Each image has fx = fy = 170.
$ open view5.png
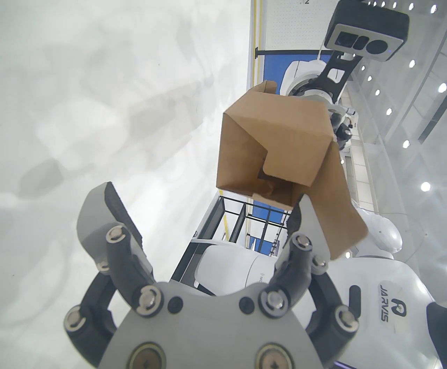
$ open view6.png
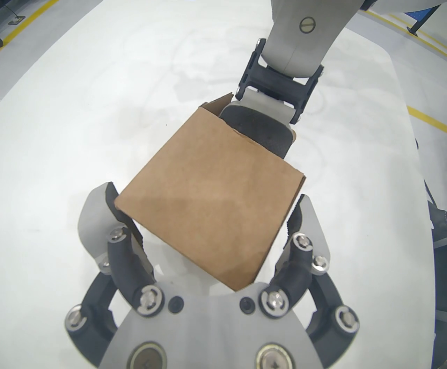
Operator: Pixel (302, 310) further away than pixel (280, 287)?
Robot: Yes.
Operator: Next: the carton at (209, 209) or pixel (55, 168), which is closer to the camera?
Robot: The carton at (209, 209).
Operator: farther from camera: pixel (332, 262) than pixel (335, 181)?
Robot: No.
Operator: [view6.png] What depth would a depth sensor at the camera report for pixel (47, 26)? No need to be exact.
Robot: 9 inches.
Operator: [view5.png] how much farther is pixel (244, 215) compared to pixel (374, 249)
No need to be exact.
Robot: 71 inches.
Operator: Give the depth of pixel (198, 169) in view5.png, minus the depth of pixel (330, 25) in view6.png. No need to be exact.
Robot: 12 inches.
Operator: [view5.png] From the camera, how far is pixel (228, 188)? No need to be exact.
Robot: 7 inches.
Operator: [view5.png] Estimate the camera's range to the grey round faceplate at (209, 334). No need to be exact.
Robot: 2 inches.
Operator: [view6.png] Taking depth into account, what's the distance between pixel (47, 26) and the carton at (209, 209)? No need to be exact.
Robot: 16 inches.
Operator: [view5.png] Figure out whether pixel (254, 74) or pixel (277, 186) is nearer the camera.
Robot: Pixel (277, 186).
